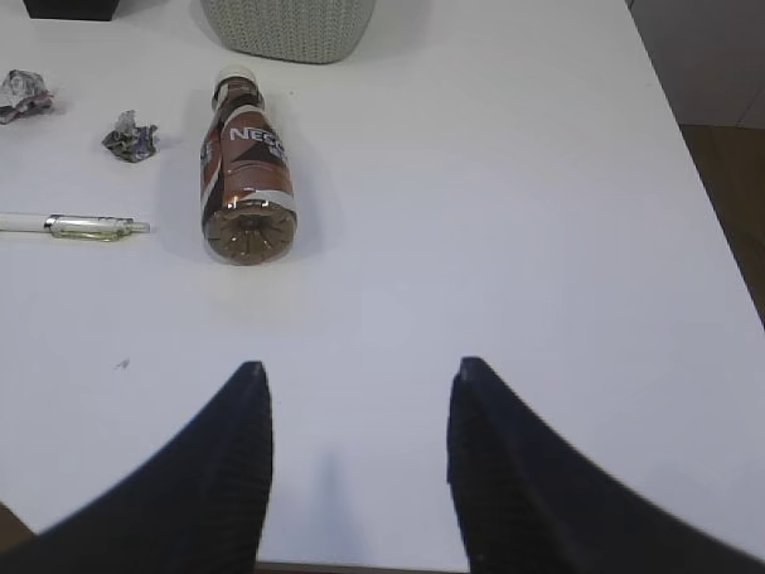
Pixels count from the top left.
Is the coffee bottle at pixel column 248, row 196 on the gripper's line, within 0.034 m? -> no
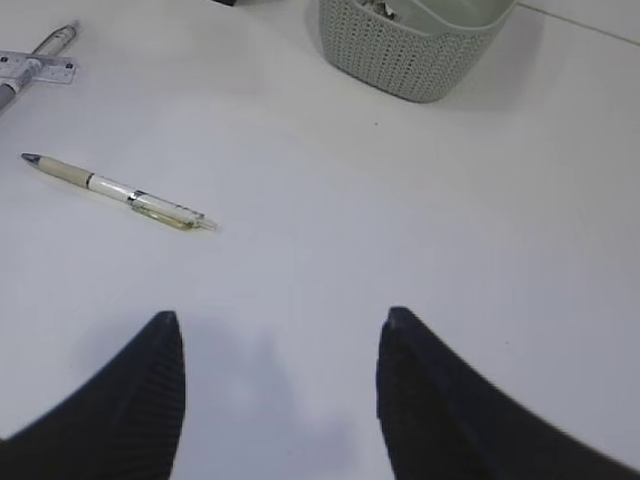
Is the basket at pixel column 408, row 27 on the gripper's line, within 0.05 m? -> no
